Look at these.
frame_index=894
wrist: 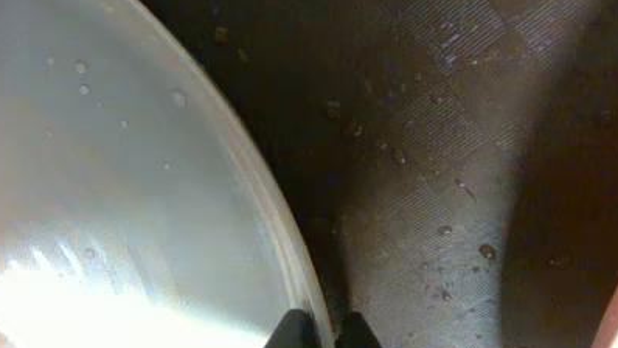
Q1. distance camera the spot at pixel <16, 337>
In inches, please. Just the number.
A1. 4.7

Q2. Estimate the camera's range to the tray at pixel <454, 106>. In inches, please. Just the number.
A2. 3.3

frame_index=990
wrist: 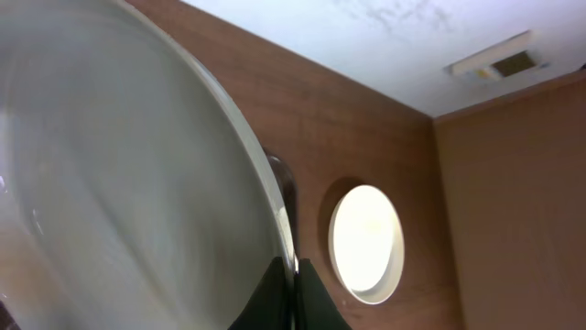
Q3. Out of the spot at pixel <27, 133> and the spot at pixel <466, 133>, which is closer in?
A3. spot at pixel <27, 133>

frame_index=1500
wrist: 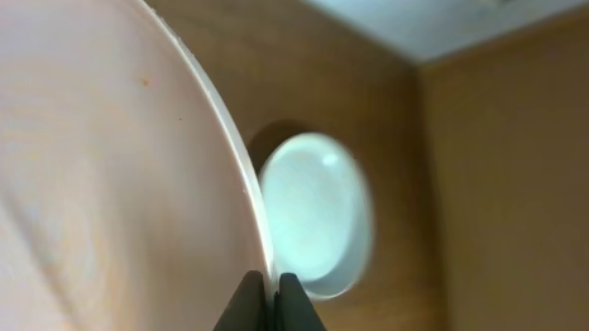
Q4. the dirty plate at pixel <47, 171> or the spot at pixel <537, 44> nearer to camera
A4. dirty plate at pixel <47, 171>

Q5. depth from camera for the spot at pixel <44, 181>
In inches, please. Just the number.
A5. 4.7

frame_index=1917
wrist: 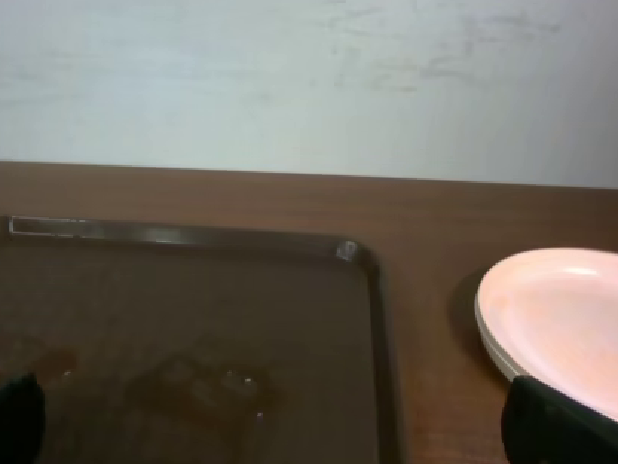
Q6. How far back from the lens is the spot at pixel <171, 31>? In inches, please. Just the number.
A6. 21.5

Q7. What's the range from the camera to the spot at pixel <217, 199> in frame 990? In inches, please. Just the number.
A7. 4.0

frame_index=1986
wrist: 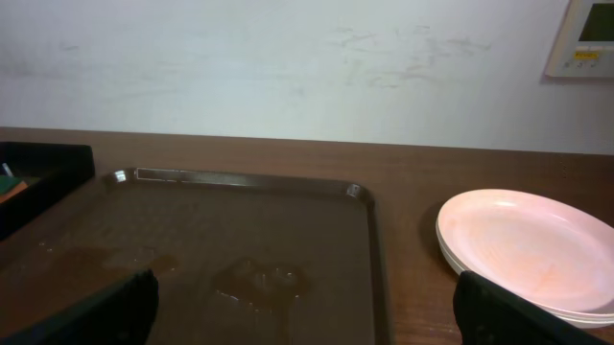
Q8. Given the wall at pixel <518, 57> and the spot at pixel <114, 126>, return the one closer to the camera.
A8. wall at pixel <518, 57>

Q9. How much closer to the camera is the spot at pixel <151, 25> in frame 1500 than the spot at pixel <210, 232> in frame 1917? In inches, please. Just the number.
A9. 14.2

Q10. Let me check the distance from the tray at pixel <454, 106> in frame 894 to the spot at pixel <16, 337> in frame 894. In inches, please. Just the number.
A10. 4.3

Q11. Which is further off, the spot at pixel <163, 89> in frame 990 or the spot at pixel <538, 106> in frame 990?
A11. spot at pixel <538, 106> in frame 990

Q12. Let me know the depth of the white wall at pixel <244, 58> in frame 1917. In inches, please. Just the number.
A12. 22.0

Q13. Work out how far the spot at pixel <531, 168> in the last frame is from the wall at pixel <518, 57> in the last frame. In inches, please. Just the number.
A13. 7.4

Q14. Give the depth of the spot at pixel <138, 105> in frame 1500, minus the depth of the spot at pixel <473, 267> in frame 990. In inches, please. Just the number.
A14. -22.3

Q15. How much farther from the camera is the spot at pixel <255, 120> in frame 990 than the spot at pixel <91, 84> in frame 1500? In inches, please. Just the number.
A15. 11.7

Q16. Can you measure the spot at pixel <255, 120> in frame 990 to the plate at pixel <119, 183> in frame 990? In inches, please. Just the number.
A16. 12.2

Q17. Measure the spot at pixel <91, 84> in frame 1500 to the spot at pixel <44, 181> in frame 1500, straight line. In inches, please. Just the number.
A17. 1.4

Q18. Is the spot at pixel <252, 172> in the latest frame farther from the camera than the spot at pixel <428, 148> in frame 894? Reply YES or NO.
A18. YES

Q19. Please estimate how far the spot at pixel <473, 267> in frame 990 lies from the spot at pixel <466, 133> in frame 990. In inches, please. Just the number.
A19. 12.5

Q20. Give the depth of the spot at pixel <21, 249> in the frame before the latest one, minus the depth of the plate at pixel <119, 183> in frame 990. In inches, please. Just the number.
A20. 13.1

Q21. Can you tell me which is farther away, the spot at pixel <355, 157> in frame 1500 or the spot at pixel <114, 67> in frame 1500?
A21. spot at pixel <355, 157> in frame 1500

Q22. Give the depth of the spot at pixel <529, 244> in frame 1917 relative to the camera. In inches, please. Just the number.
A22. 19.5

